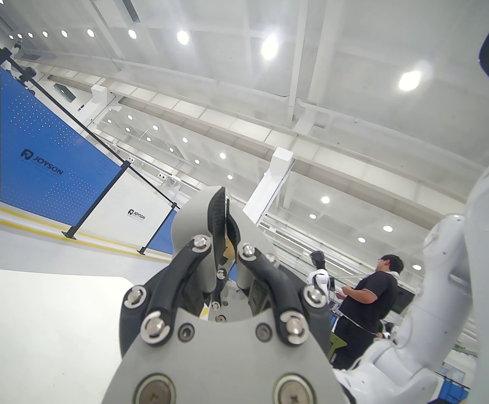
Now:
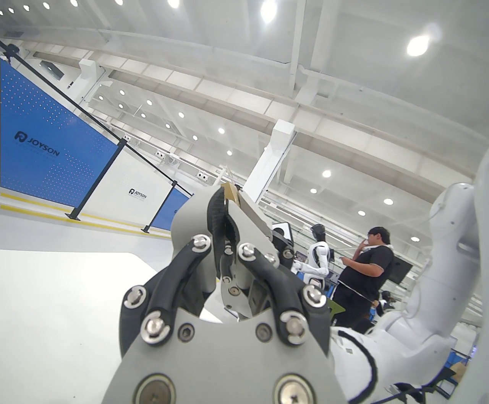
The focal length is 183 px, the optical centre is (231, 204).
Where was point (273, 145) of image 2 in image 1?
[272, 171]
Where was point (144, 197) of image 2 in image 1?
[143, 218]
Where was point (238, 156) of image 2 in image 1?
[239, 180]
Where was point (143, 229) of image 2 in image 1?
[139, 251]
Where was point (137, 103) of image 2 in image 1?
[143, 127]
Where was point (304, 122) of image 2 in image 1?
[302, 150]
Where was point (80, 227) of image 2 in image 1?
[76, 246]
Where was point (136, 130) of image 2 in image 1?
[140, 152]
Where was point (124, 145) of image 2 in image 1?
[127, 167]
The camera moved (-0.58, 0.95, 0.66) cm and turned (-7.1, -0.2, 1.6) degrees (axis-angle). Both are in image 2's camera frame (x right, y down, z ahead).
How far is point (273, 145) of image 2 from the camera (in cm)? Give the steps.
Match in image 1: (272, 171)
Lens distortion: small
With the camera's turn undone = (272, 171) rotated by (7.1, 0.2, -1.6) degrees = (273, 146)
Parallax in y = 146 - 145 = 1 px, too small to triangulate
Depth ~ 386.3 cm
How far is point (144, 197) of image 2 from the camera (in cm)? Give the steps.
Match in image 1: (143, 218)
Lens distortion: small
With the camera's turn undone = (143, 218) rotated by (7.1, 0.2, -1.6) degrees = (144, 198)
Parallax in y = 198 - 197 = 1 px, too small to triangulate
Depth ~ 312.0 cm
